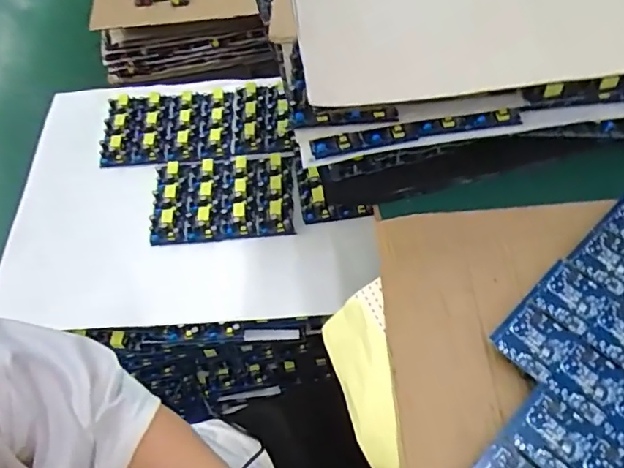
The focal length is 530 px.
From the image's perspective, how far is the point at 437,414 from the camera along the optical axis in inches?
15.15

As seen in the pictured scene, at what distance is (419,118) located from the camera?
1.520ft

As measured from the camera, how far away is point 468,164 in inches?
20.09

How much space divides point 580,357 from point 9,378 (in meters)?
0.372

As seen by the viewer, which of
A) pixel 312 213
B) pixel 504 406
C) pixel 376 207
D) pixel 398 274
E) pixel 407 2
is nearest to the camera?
pixel 504 406

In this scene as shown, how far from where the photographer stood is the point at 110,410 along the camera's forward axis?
36.9 centimetres

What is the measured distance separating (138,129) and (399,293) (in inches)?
21.13

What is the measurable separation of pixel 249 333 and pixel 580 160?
42.1cm

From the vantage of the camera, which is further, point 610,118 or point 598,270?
point 610,118

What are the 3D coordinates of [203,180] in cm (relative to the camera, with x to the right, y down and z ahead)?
(-15.2, -7.6, 74.6)

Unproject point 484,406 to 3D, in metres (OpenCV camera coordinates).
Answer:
(0.126, 0.126, 0.387)

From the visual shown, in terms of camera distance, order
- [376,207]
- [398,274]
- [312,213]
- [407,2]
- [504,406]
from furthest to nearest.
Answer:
[312,213] → [407,2] → [376,207] → [398,274] → [504,406]

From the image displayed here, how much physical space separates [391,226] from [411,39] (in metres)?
0.255

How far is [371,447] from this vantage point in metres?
0.403

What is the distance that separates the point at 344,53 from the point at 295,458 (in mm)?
454

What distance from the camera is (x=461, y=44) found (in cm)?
62.5

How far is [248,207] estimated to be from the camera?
2.352 feet

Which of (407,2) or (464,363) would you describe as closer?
(464,363)

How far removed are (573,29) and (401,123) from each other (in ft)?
1.051

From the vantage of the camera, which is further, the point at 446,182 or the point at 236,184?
the point at 236,184

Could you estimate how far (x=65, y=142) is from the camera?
80.0cm

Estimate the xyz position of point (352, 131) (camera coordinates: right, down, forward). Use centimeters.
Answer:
(3.6, -9.0, 46.7)

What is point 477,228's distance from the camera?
0.466 meters
